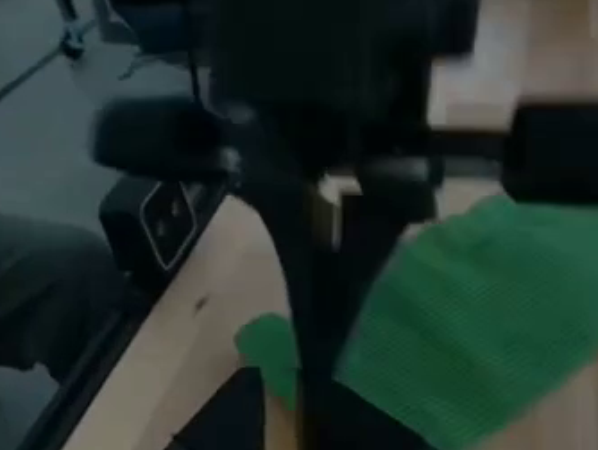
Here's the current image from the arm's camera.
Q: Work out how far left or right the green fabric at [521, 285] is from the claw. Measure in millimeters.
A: 129 to the right
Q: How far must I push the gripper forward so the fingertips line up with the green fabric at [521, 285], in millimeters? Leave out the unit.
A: 159
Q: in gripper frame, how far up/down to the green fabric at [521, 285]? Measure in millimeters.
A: 37 down
